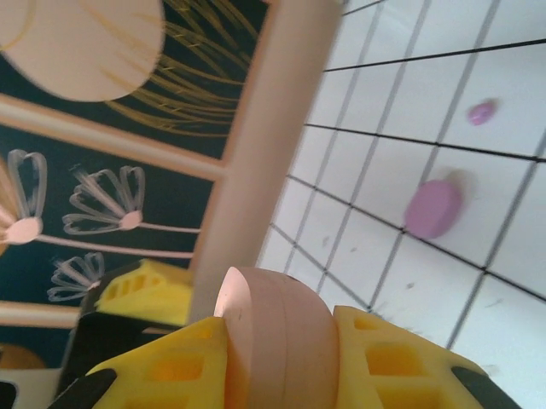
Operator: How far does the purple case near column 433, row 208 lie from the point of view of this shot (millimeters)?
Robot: It's about 318 millimeters away.
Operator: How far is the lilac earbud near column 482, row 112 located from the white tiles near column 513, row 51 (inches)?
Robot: Approximately 2.3 inches.
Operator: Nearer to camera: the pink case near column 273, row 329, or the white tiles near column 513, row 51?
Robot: Closer: the pink case
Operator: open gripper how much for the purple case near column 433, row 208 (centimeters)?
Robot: About 4.4 centimeters, judging by the image.
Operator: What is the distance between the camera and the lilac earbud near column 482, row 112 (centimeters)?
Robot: Close to 31.4 centimeters.
